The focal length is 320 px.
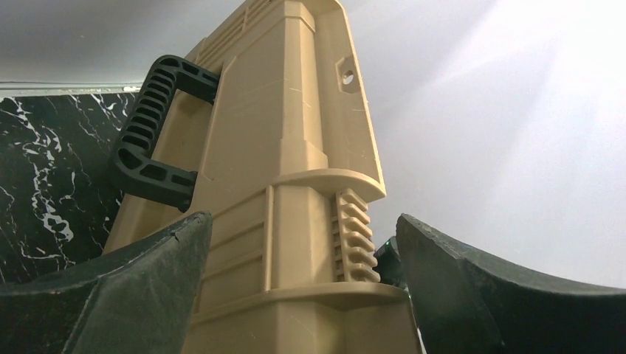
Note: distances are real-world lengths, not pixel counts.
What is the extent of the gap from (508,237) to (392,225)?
0.28m

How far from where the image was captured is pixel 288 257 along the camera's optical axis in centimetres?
13.4

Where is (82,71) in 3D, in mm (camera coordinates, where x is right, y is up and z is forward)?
(-339, 165, 475)

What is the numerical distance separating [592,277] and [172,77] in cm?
98.0

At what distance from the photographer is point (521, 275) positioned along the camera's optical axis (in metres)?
0.08

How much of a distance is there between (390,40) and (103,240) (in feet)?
2.35

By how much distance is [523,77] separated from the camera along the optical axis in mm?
691

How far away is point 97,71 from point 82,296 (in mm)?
552

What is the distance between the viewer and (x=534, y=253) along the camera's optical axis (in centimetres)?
77.8

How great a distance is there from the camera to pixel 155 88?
0.824 ft

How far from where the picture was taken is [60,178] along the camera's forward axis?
427 mm

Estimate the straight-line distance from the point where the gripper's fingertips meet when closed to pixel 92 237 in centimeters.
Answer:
41.5

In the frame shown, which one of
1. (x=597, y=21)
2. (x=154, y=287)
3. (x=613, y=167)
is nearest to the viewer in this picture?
(x=154, y=287)

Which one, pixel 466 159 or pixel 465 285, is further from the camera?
pixel 466 159

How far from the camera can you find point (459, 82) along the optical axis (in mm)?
736

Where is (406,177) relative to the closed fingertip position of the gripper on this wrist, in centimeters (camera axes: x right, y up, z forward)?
(26.2, 2.5, 68.6)

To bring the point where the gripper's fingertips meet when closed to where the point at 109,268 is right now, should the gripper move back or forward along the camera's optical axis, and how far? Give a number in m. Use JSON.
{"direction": "back", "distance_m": 0.070}

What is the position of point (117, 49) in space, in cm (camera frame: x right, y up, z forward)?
(-27.6, 19.1, 45.9)

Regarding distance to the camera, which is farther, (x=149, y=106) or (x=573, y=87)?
(x=573, y=87)

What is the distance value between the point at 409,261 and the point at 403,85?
0.73 meters

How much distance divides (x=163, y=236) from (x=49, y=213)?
40.9 centimetres

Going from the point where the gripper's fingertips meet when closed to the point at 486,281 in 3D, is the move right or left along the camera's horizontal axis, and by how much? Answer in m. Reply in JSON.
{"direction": "right", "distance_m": 0.045}

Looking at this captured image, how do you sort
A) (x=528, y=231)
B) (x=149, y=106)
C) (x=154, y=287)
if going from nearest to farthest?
(x=154, y=287)
(x=149, y=106)
(x=528, y=231)

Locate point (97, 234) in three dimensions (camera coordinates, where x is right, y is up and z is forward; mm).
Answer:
(-294, -76, 442)

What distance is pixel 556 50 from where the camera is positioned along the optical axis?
0.66 m

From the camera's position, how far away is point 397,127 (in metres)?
0.81
